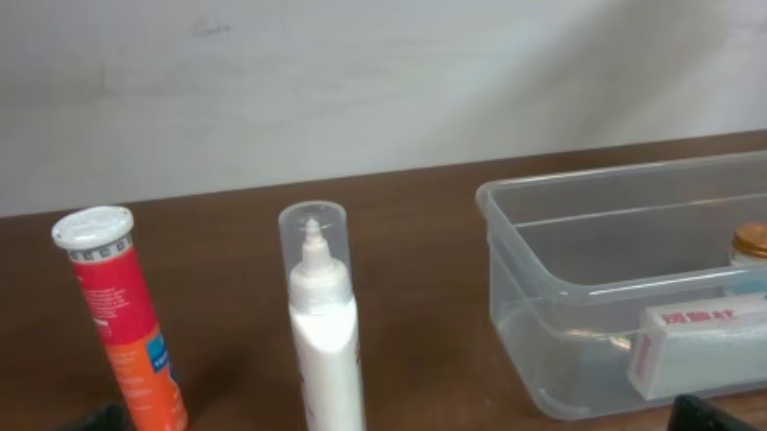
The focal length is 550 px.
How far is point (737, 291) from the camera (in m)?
0.276
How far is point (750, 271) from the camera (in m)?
0.272
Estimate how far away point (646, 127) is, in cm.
69.6
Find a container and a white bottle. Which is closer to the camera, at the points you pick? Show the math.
Container: pixel (610, 235), depth ≈ 39.6 cm
White bottle: pixel (321, 291), depth ≈ 23.9 cm
Depths: 23.9 < 39.6
Answer: white bottle
